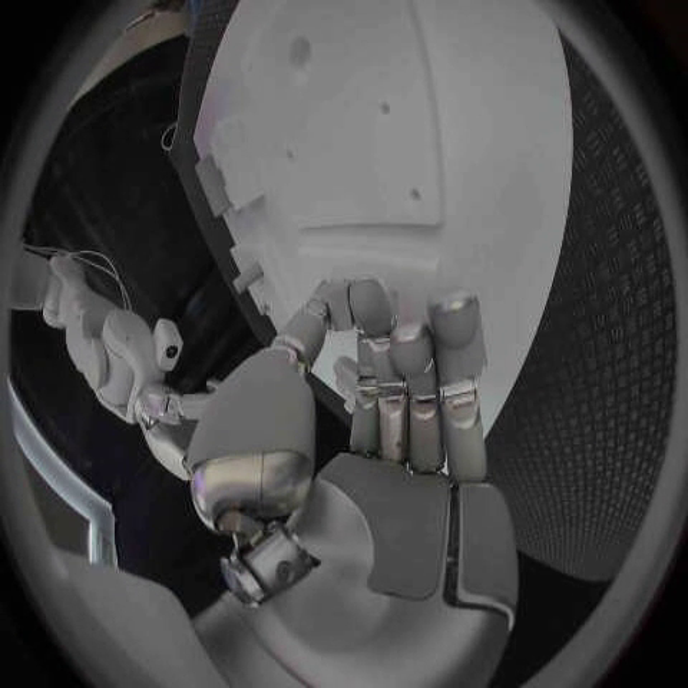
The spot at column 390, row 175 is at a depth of 7.2 cm.
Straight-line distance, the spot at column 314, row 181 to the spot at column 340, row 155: 2.5 cm.
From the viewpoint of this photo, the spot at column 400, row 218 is 8.1 cm away.
